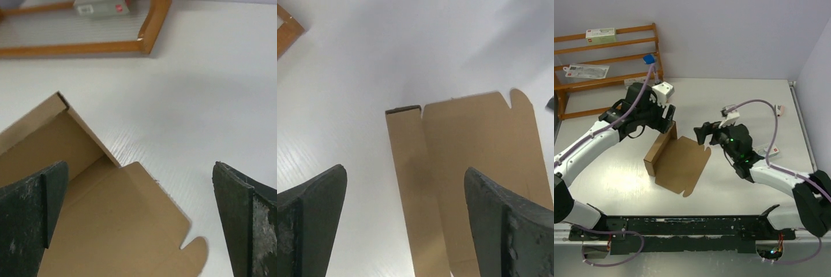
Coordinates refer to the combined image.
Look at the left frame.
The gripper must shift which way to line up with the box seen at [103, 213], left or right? left
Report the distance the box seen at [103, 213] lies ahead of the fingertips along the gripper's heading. approx. 4.6 centimeters
